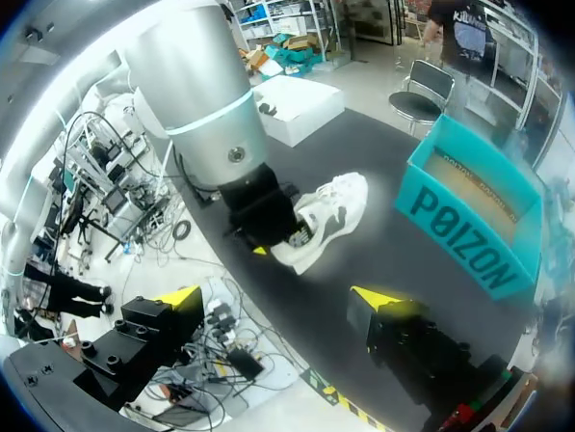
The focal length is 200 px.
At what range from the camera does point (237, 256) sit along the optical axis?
0.494 meters

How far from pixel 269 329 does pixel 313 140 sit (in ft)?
3.077

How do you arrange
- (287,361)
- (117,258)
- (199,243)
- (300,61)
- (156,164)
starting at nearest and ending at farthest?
(287,361), (199,243), (117,258), (156,164), (300,61)

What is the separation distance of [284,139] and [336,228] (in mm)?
374

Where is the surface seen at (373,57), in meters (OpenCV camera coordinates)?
(1.664, -2.982, 2.723)

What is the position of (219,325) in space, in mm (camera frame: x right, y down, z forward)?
(-377, 614, 977)

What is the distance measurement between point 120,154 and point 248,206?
3365 mm

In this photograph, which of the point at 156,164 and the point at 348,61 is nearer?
the point at 156,164

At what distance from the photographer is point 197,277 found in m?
1.326

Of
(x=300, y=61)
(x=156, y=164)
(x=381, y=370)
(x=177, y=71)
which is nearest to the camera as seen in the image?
(x=177, y=71)

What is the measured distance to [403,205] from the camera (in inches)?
16.98

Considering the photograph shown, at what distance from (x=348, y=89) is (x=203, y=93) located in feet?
8.785

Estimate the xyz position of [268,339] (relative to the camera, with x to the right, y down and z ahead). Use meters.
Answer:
(-0.096, 0.661, 0.941)

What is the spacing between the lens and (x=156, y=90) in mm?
115

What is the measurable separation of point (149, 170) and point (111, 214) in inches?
36.61

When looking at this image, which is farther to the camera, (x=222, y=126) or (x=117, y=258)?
(x=117, y=258)

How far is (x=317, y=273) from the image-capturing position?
1.412ft

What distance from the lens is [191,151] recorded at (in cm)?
16.9

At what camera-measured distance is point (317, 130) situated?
670 millimetres

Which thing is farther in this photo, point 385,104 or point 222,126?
point 385,104

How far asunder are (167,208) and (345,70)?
122.93 inches

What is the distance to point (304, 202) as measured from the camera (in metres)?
0.425

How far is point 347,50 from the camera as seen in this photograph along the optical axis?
2.567 m
